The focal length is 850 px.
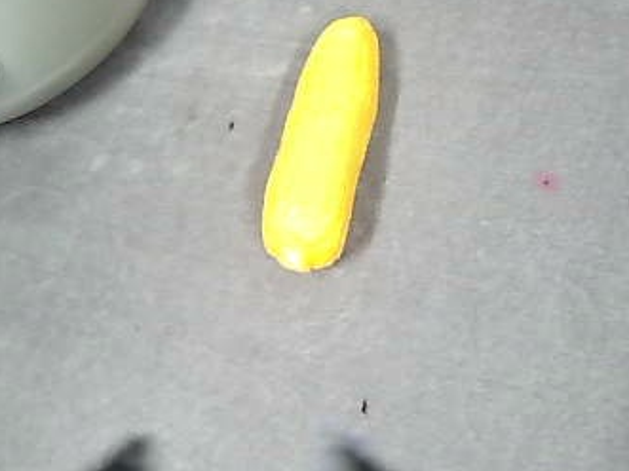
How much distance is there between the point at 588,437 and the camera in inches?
13.93

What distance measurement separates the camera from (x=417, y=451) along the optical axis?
0.363m

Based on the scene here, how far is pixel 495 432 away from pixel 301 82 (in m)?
0.189

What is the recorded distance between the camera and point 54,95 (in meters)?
0.452

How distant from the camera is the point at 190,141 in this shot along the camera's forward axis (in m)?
0.447

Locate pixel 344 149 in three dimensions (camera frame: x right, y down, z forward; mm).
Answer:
(14, -40, 401)

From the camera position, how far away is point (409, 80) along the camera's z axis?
0.439 m

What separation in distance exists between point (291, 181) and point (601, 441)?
0.171 meters

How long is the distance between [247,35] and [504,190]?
0.164 metres

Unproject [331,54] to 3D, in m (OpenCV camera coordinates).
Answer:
(0.008, -0.087, 0.422)

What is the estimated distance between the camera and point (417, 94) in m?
0.435

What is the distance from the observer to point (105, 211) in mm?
439

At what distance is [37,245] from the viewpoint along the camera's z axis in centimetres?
43.7

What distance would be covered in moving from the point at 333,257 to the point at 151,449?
0.399 feet

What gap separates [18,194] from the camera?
0.452 m

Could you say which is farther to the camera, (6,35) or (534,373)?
(6,35)

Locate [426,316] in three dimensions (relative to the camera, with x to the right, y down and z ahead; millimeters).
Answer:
(50, 36, 387)

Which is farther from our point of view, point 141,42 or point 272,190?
point 141,42

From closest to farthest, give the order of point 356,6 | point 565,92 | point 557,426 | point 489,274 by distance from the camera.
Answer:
point 557,426
point 489,274
point 565,92
point 356,6

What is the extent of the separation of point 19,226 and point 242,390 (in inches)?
6.09

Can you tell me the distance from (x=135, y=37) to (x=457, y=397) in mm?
266

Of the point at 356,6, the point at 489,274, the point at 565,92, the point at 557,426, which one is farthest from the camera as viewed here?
the point at 356,6
